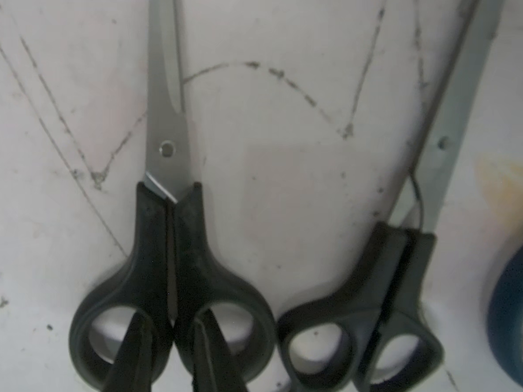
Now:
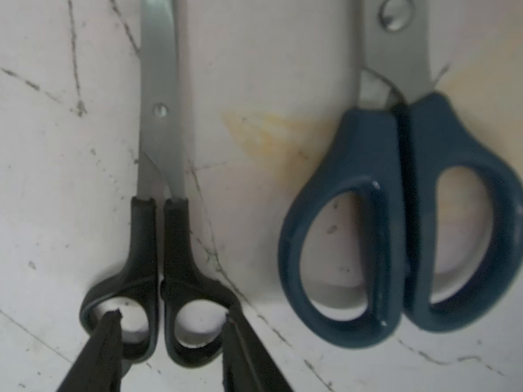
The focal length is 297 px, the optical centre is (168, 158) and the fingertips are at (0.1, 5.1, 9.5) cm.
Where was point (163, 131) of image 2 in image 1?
[439, 166]
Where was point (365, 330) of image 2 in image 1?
out of view
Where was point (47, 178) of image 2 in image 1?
[288, 194]
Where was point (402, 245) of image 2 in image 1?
out of view
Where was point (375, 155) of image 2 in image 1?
out of view
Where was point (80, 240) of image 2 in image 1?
[296, 262]
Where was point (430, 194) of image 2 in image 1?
out of view
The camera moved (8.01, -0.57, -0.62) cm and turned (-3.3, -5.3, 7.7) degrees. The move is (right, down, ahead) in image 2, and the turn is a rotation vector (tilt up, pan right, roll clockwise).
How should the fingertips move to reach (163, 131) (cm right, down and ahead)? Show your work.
In image 1: (439, 166)
Lens distortion: small
Without the rotation = (439, 166) rotated by (3.3, 5.3, -7.7) degrees = (493, 107)
Parallax in x = 493 − 163 = 330 px
Pixels from centre = 493 − 168 = 325 px
Depth = (focal length × move right − pixels from centre × move ahead) / parallax = (297 × 8.01 − 325 × (-0.62)) / 330 = (2378.97 − (-201.5)) / 330 = 2580.47 / 330 = 7.8 cm
Right of the camera = (x − centre x) × depth / focal length = (163 − 168) × 7.8 / 297 = -0.1 cm
Down from the camera = (y − centre y) × depth / focal length = (131 − 158) × 7.8 / 297 = -0.7 cm
Offset = (right, down, depth) − fingertips = (-0.1, -0.7, 7.8) − (0.1, 5.1, 9.5) = (-0.2, -5.8, -1.7) cm
Between the fingers? no
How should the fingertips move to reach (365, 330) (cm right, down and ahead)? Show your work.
In image 1: out of view, so can't triangulate
Depth ≈ 9.3 cm
Right of the camera ≈ 6.2 cm
Down from the camera ≈ 5.0 cm
Offset = (right, down, depth) − fingertips = (6.2, 5.0, 9.3) − (0.1, 5.1, 9.5) = (6.1, -0.1, -0.2) cm
Between the fingers? no
